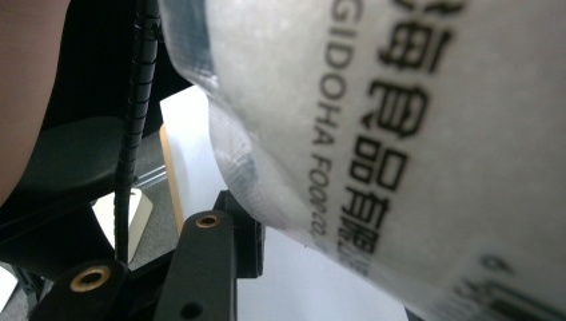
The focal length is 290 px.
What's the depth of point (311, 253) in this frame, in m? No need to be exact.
0.20 metres
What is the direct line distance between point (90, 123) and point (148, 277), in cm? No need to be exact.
22 centimetres
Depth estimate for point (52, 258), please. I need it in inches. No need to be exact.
9 inches
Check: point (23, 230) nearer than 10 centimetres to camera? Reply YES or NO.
NO
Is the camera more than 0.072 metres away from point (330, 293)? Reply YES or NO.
YES
